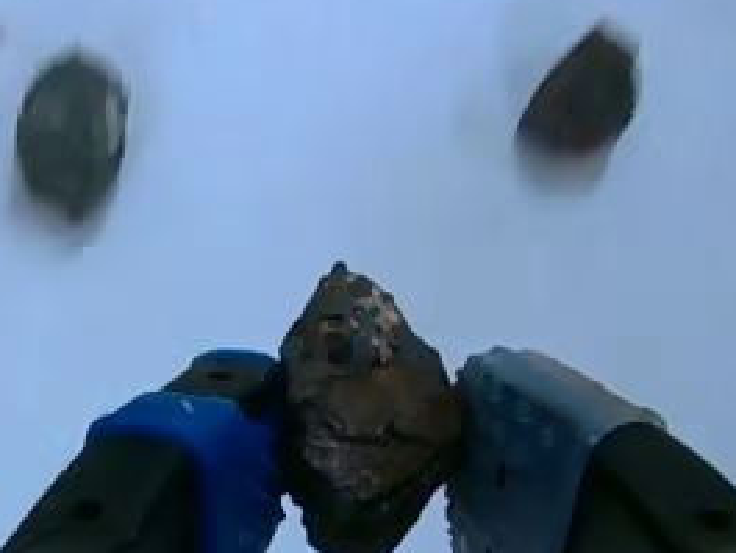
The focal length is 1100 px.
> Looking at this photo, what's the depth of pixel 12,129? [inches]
8.1
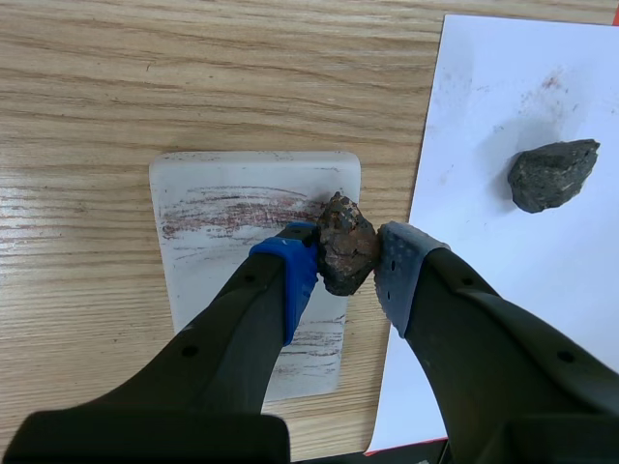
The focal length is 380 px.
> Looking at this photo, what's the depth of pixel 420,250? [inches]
4.6
